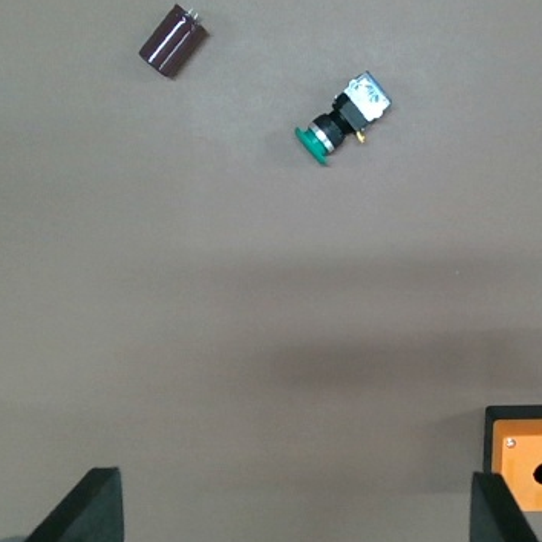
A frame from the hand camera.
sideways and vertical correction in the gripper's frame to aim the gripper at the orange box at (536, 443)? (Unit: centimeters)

right: 18.0 cm and down: 12.6 cm

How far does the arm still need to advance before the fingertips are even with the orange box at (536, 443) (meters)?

around 0.322 m

